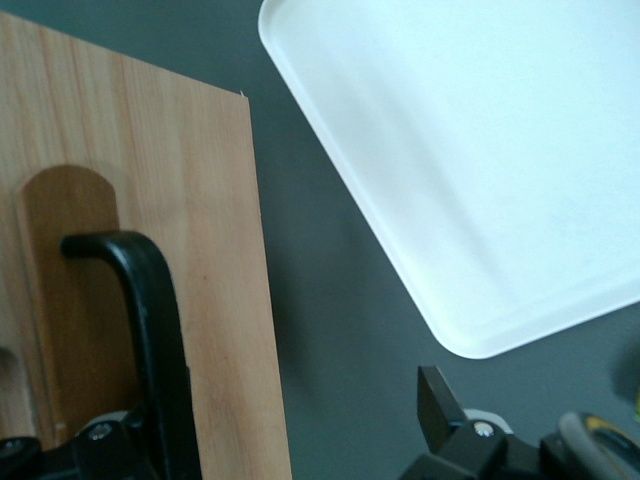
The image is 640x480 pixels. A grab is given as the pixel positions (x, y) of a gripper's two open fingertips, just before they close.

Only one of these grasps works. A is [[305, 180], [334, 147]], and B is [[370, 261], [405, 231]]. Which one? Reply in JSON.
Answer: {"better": "B", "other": "off_balance"}

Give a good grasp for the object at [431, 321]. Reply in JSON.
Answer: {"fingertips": [[374, 251], [397, 234]]}

